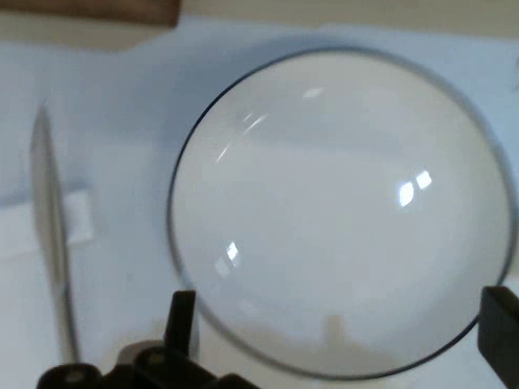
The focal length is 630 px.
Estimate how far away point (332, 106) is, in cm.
36.8
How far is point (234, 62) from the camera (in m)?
0.386
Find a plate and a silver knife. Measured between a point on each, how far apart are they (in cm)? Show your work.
Plate: at (344, 213), depth: about 36.7 cm
Silver knife: at (50, 218), depth: about 39.1 cm
Difference across the image: about 17.7 cm
Depth difference = 39.1 - 36.7 = 2.4 cm
Distance = sqrt(difference across the image^2 + depth difference^2) = sqrt(17.7^2 + 2.4^2) = 17.9 cm
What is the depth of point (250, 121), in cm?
37.1
